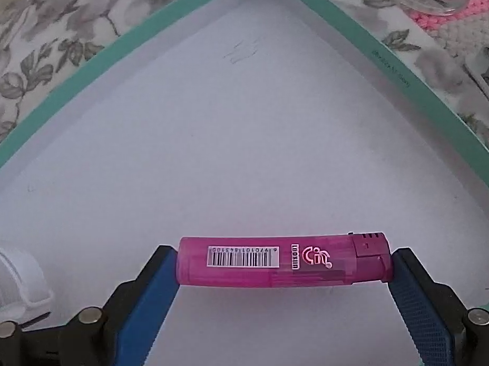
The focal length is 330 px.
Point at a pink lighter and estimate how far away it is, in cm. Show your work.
Location: (283, 261)
Endpoints: (283, 237), (284, 287)
Apparent size = √((284 - 283)² + (287 - 237)²) = 50 px
Real size ≈ 1.8 cm
Depth = focal length · real size / apparent size = 330 · 1.8 / 50 = 11.9 cm
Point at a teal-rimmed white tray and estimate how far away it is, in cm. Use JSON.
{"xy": [191, 17], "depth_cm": 18.5}
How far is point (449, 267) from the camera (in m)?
0.13
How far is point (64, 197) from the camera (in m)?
0.17
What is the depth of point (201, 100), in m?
0.18
